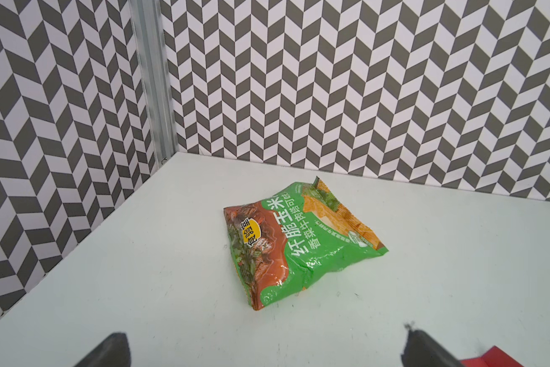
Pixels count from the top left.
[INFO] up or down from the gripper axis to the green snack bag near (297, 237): down
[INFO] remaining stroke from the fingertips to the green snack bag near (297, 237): 0.161 meters
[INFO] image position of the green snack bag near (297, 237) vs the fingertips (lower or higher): higher
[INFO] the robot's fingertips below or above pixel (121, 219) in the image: below
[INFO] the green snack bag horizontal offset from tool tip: 0.044 meters to the right
